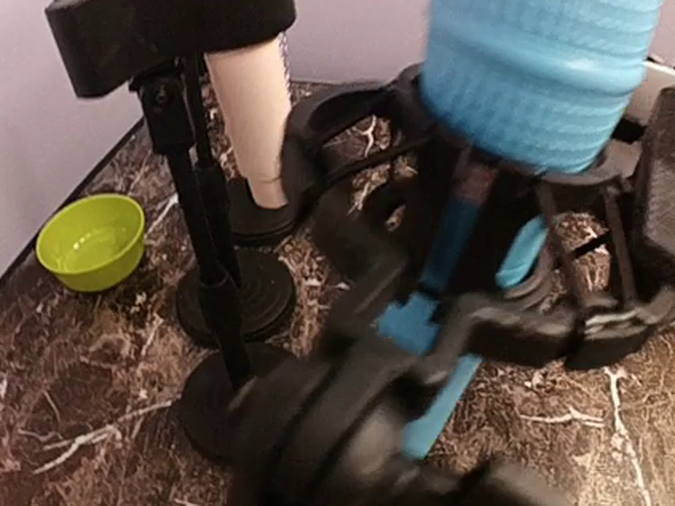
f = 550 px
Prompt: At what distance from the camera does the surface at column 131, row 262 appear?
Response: Close to 49.3 centimeters.

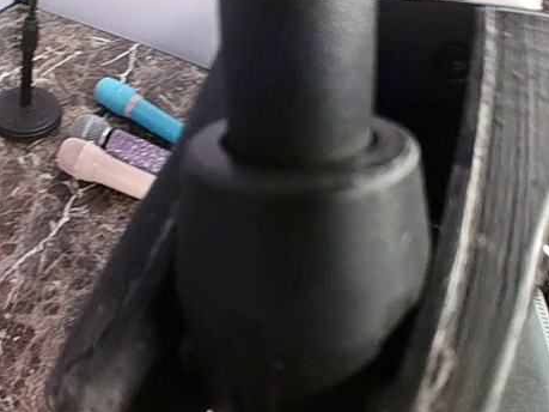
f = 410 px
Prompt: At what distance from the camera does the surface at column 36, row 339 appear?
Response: Close to 33.0 centimeters.

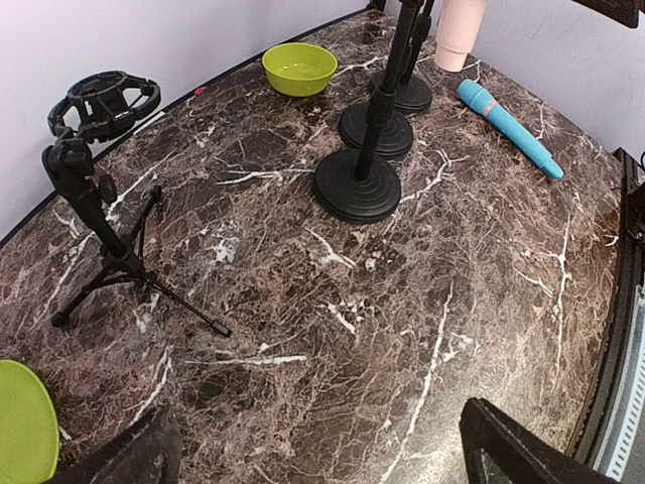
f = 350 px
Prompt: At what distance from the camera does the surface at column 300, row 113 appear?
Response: Close to 48.4 centimeters.

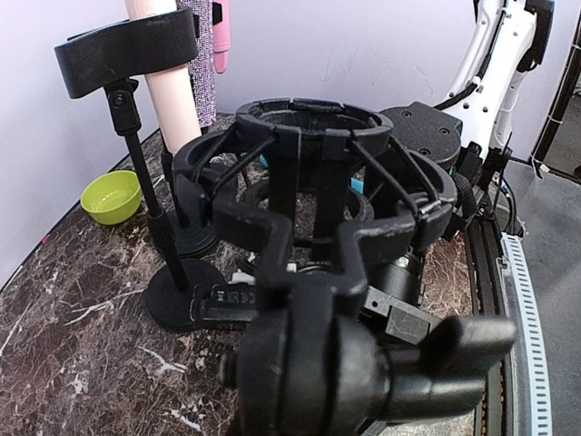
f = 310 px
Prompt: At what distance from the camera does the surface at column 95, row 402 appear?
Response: Close to 27.1 centimeters.

